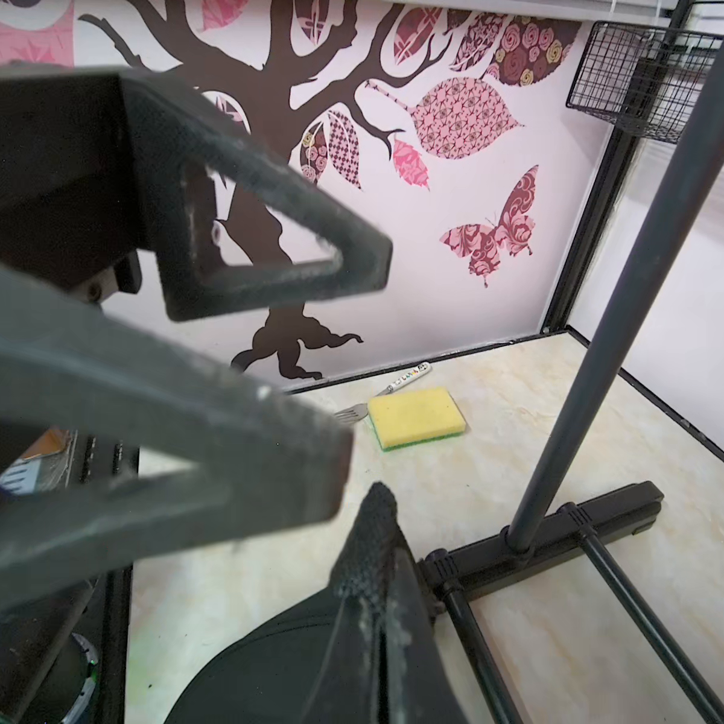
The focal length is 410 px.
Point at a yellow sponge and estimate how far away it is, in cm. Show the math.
Position in the image: (419, 415)
Opposite edges: (372, 425), (457, 406)
Span in the image = √((457 - 372)² + (425 - 406)²) = 87 px
Real span ≈ 11.9 cm
Depth = focal length × real span / span in the image = 410 × 11.9 / 87 = 56.1 cm
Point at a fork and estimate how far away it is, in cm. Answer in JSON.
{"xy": [415, 373], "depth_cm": 62.1}
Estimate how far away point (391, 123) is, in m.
0.487
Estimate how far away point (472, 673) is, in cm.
34.0
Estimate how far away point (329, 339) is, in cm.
63.9
